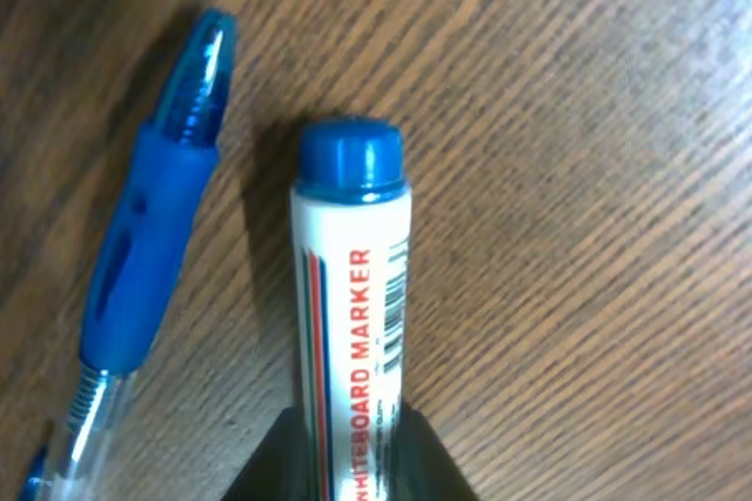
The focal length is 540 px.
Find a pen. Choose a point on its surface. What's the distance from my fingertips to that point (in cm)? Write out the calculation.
Where the fingertips would meet: at (353, 433), depth: about 9.5 cm
Pen: at (177, 153), depth: about 7.2 cm
Forward = object depth - fingertip depth = 7.2 - 9.5 = -2.3 cm
Right of the fingertips: about -2.3 cm
Down from the fingertips: about -4.6 cm
Total distance = sqrt(forward^2 + right^2 + down^2) = sqrt((-2.3)^2 + (-2.3)^2 + (-4.6)^2) = 5.6 cm
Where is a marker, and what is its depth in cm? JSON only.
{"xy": [350, 200], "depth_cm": 6.8}
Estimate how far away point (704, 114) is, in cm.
7.2
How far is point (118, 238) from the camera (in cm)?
7.7
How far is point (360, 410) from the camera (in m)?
0.079
